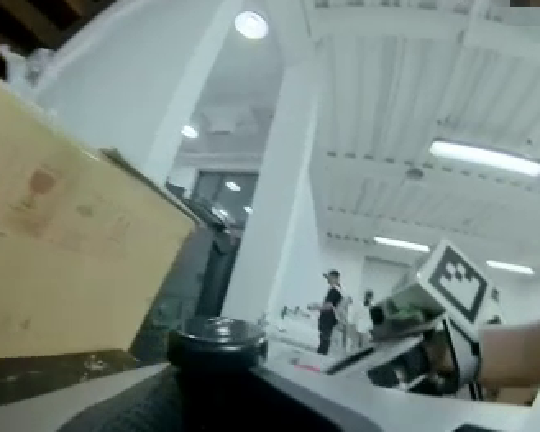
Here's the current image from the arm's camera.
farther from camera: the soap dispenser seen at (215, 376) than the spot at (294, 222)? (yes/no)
no

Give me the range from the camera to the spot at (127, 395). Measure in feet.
0.2

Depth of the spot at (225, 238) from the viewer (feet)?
5.1

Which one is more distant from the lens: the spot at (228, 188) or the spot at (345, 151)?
spot at (228, 188)

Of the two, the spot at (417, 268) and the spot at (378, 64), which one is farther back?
spot at (378, 64)

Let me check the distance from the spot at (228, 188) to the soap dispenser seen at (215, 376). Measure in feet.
13.6

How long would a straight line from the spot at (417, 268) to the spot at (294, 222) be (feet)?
4.1

